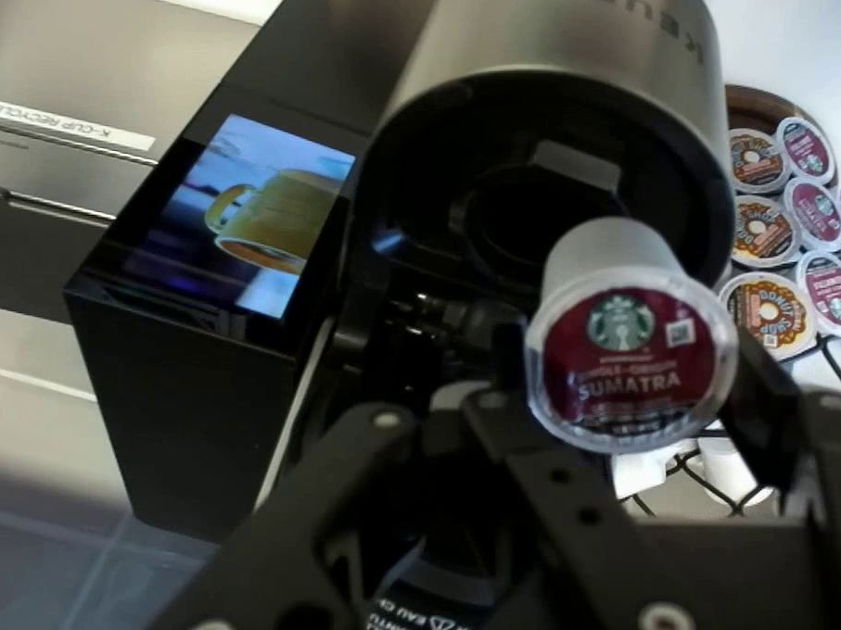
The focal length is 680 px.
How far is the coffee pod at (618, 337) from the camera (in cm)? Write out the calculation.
Real span ≈ 4.6 cm
Endpoints: (536, 312), (736, 373)
Span in the image = √((736 - 536)² + (373 - 312)²) = 209 px
Distance = focal length · real span / span in the image = 680 · 4.6 / 209 = 15.0 cm
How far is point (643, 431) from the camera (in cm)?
15.1
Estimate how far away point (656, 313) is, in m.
0.142
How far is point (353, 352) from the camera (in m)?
0.240
